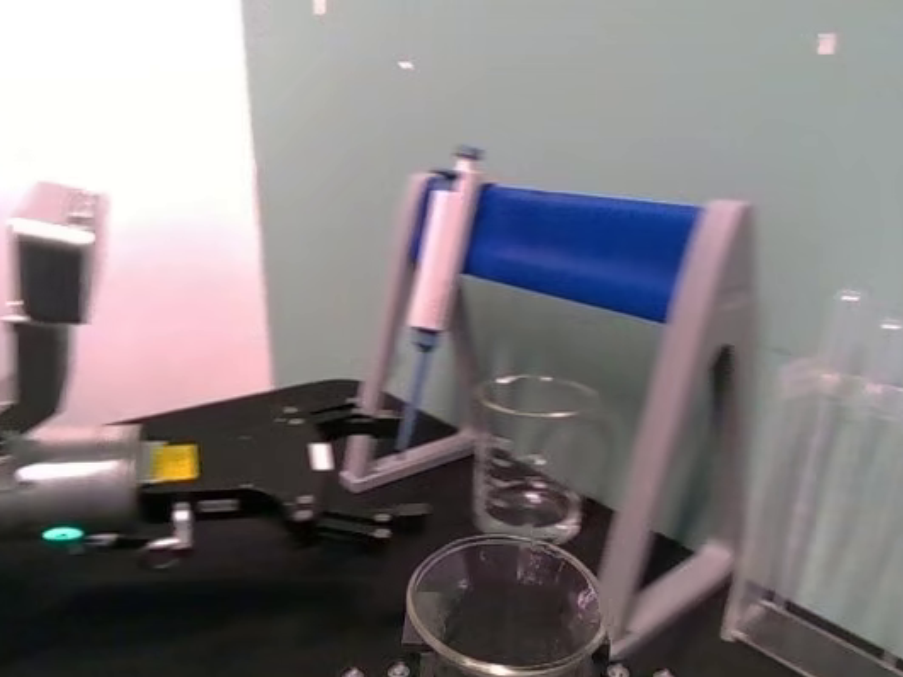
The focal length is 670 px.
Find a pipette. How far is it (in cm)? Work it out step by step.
Position in the image: (451, 204)
Edges: (412, 294), (452, 303)
Apparent size = √((452 - 412)² + (303 - 294)²) = 41 px
Physical size ≈ 3.1 cm
Distance = focal length × physical size / apparent size = 670 × 3.1 / 41 = 50.7 cm
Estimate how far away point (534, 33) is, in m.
0.546
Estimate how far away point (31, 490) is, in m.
0.309
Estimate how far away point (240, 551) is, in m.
0.511
